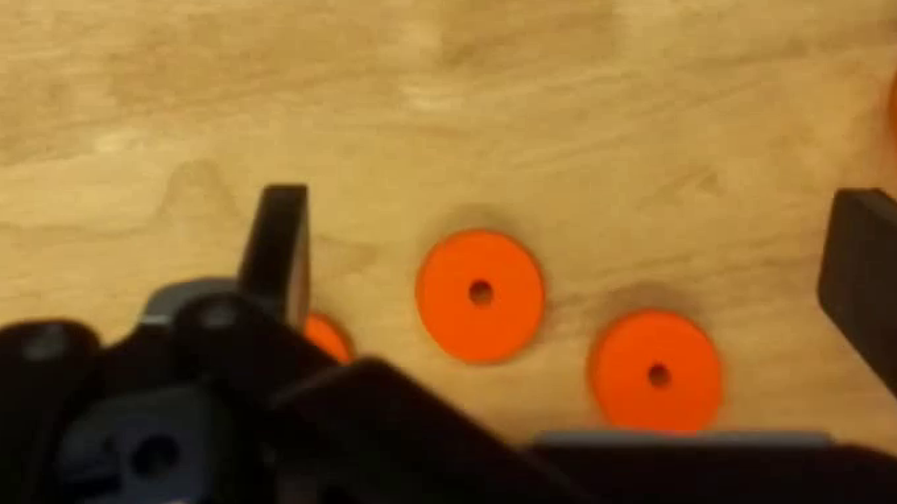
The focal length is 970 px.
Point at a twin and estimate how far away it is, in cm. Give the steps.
Location: (657, 345)
Edge pixels: (586, 370), (723, 370)
Size in the image = 723 - 586 = 137 px
Real size ≈ 3.9 cm
Distance from the camera = focal length · real size / size in the image = 970 · 3.9 / 137 = 27.6 cm
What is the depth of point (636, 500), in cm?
8.6
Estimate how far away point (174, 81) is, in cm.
29.5
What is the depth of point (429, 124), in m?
0.294
